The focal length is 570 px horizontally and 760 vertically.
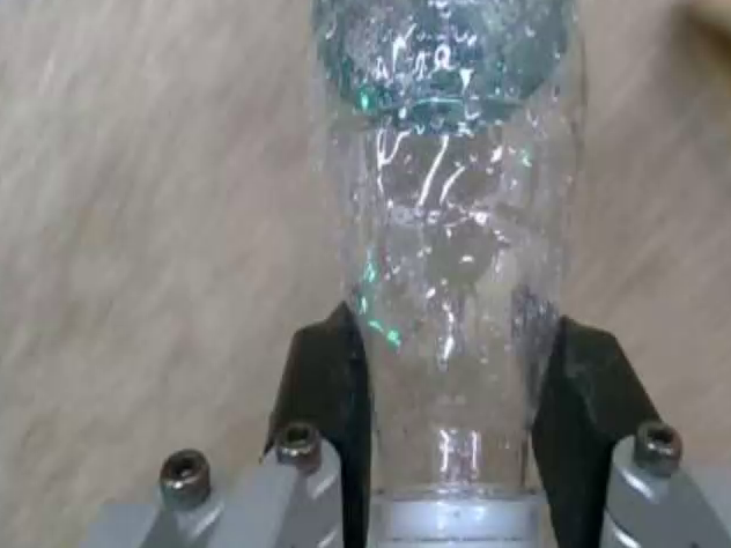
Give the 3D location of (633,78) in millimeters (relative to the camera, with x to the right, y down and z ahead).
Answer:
(93, -51, 194)

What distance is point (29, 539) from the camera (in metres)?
0.170

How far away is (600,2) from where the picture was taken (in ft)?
0.680

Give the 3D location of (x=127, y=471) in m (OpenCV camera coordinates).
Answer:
(-0.073, 0.046, 0.173)

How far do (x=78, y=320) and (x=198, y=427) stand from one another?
0.176 feet

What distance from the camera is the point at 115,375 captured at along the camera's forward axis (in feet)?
0.604

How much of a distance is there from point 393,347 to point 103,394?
0.121 metres

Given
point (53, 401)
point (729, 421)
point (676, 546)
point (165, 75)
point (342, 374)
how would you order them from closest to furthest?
point (676, 546)
point (342, 374)
point (729, 421)
point (53, 401)
point (165, 75)

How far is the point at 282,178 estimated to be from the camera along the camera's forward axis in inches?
7.88

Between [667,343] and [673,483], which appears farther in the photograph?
[667,343]

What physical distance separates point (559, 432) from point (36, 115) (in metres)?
0.215

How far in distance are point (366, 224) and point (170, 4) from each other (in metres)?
0.167

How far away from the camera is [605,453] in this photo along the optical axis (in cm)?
8.6

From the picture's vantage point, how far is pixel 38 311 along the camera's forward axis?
196mm

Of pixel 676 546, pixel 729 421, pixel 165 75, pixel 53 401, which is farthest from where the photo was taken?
pixel 165 75

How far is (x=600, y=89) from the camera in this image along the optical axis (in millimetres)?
195

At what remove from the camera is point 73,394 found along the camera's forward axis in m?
0.184

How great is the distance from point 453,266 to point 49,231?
165 millimetres

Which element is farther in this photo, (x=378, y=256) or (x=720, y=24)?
(x=720, y=24)

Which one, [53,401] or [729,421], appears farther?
[53,401]

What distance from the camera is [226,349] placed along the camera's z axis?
0.182 metres

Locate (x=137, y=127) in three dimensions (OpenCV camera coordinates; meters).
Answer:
(-0.085, -0.040, 0.216)
